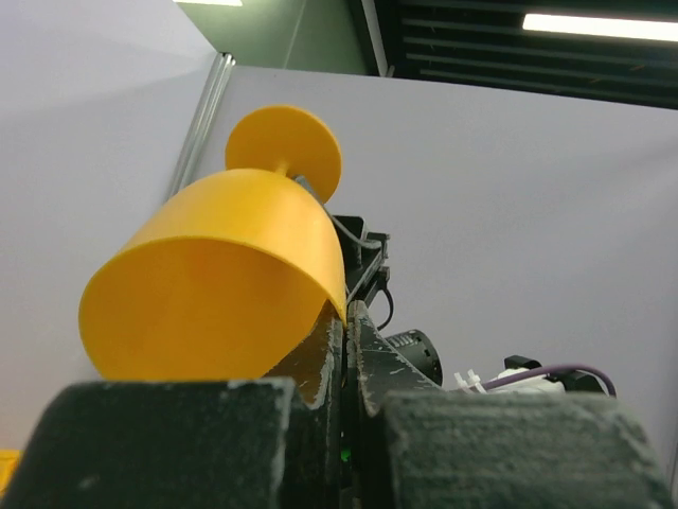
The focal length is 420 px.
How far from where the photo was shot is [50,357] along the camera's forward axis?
0.75 metres

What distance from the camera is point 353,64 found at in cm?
235.8

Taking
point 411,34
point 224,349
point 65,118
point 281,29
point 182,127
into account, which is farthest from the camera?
point 411,34

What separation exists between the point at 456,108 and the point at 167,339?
2.746 feet

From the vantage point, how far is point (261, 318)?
0.18 metres

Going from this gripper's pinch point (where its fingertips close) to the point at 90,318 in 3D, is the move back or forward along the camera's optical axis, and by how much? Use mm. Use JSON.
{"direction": "back", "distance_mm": 19}

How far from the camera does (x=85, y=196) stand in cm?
74.3

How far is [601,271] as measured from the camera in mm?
732

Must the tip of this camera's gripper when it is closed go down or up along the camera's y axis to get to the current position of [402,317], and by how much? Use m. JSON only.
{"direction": "down", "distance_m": 0.099}

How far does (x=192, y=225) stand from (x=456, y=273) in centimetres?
71.5

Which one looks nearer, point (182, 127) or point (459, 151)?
point (459, 151)

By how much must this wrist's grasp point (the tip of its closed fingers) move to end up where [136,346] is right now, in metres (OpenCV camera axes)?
(-0.077, 0.014, 0.001)

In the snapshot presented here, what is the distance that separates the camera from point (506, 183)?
2.638ft

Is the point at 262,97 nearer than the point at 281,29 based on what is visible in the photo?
Yes

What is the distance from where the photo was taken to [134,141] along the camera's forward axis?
816 mm

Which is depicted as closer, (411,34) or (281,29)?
(281,29)

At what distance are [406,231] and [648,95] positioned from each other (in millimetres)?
2562

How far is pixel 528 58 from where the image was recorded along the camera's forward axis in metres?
2.54

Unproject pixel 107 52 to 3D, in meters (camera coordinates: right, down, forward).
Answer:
(-0.415, -0.355, 0.717)

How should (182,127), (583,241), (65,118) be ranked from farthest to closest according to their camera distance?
(182,127), (583,241), (65,118)

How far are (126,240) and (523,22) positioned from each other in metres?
2.29

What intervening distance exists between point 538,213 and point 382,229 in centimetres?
29.7

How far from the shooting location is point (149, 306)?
0.511 ft

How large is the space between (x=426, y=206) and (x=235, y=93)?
538 millimetres

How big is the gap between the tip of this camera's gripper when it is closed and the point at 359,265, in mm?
150

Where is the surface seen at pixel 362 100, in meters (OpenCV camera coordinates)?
(0.041, -0.342, 0.913)

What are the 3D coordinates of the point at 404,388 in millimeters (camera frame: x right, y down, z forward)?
(5, 11, 34)
